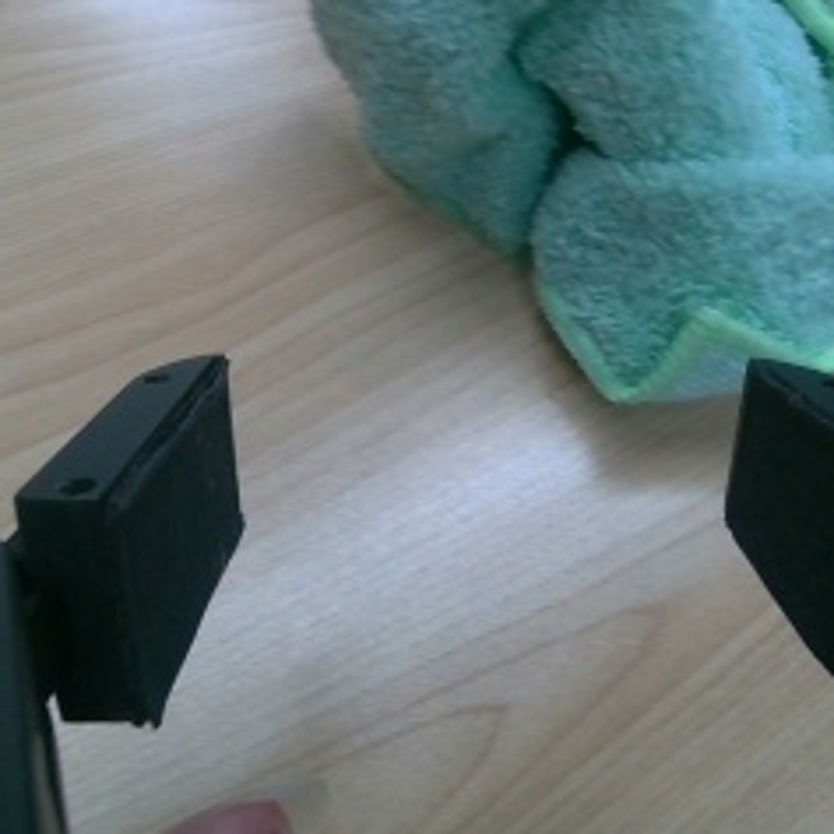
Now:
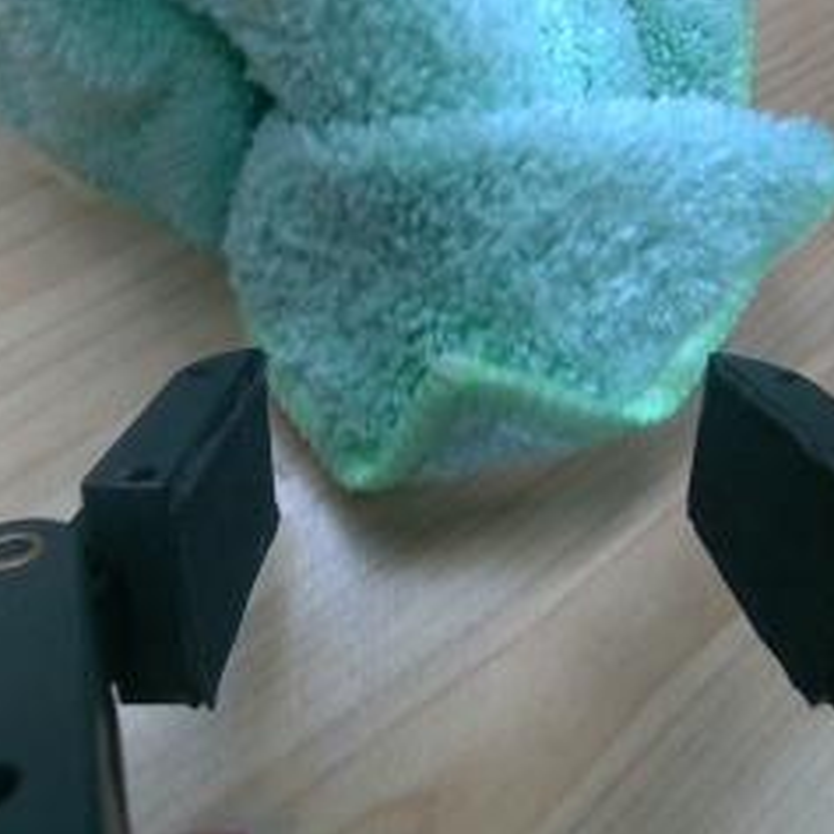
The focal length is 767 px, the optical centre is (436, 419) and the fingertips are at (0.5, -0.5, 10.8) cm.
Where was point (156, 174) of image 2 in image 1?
[477, 190]
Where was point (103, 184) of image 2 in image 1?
[431, 196]
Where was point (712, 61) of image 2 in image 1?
out of view
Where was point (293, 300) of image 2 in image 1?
[586, 276]
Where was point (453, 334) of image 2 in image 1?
[705, 299]
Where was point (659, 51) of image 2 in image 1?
out of view
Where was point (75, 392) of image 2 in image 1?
[414, 331]
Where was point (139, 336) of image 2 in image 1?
[451, 300]
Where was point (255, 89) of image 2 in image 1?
[570, 138]
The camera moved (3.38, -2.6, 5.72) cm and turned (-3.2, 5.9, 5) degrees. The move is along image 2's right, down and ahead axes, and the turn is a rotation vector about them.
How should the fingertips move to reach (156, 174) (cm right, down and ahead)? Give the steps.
Same point in image 1: (477, 190)
Lens distortion: small
With the camera's turn undone = (477, 190) rotated by (3.2, -5.9, -5) degrees = (376, 143)
Disparity in x = 376 - 156 = 220 px
Pixels from centre = 376 - 436 = -60 px
Depth = (focal length · move right - pixels from centre · move ahead) / disparity = (767 · 3.38 - (-60) · 5.72) / 220 = (2592.46 - (-343.2)) / 220 = 2935.66 / 220 = 13.3 cm
Right of the camera = (x - centre x) · depth / focal length = (156 - 436) · 13.3 / 767 = -4.9 cm
Down from the camera = (y - centre y) · depth / focal length = (174 - 419) · 13.3 / 767 = -4.2 cm
From the fingertips = (right, down, depth) - fingertips = (-4.9, -4.2, 13.3) - (0.5, -0.5, 10.8) = (-5.4, -3.7, 2.5) cm
If I closed now, would that point be between the fingertips? no
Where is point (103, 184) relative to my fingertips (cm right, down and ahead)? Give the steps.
Same point in image 1: (431, 196)
Lens distortion: small
With the camera's turn undone = (431, 196) rotated by (3.2, -5.9, -5) degrees = (329, 152)
Disparity in x = 329 - 103 = 226 px
Pixels from centre = 329 - 436 = -107 px
Depth = (focal length · move right - pixels from centre · move ahead) / disparity = (767 · 3.38 - (-107) · 5.72) / 226 = (2592.46 - (-612.04)) / 226 = 3204.5 / 226 = 14.2 cm
Right of the camera = (x - centre x) · depth / focal length = (103 - 436) · 14.2 / 767 = -6.2 cm
Down from the camera = (y - centre y) · depth / focal length = (184 - 419) · 14.2 / 767 = -4.4 cm
From the fingertips = (right, down, depth) - fingertips = (-6.2, -4.4, 14.2) - (0.5, -0.5, 10.8) = (-6.7, -3.9, 3.4) cm
If I closed now, would that point be between the fingertips? no
